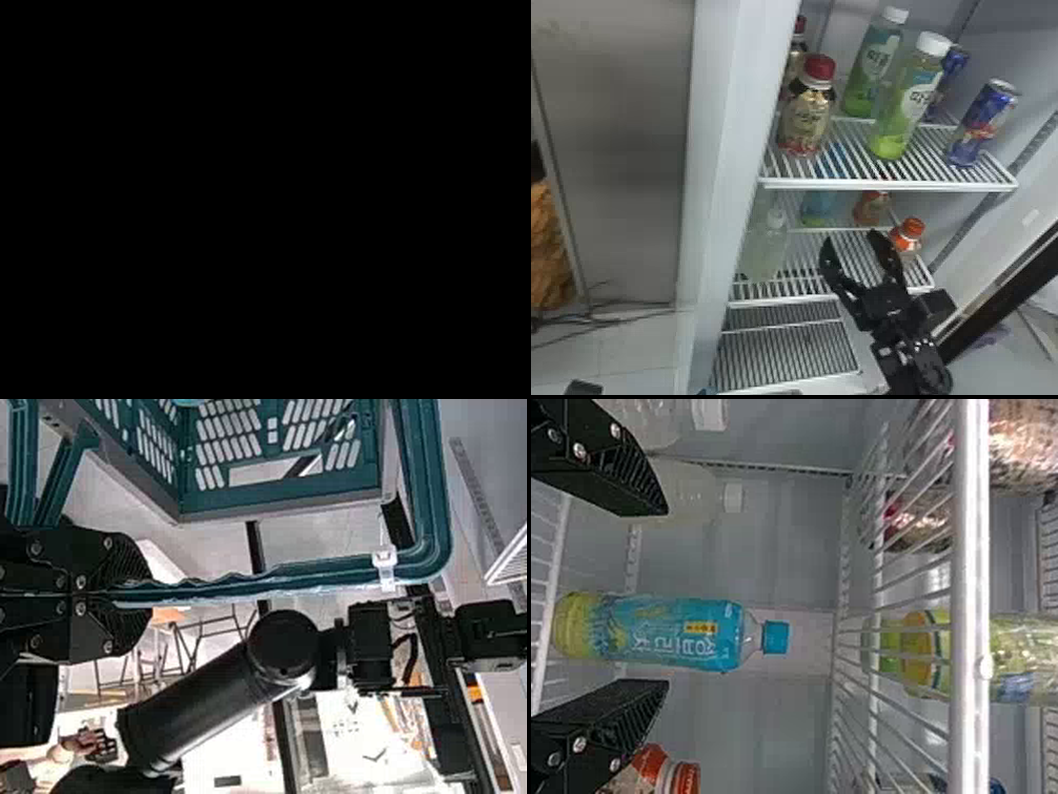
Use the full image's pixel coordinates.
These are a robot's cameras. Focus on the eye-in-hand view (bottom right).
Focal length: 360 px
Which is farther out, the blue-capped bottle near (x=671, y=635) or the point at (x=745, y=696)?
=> point at (x=745, y=696)
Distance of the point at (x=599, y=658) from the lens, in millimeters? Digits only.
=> 317
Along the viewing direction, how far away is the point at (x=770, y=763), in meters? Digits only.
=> 0.473
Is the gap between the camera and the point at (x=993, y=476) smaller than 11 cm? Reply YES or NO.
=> NO.
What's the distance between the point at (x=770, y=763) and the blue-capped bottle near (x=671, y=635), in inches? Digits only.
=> 10.4
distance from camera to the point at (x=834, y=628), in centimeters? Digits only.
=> 48.2
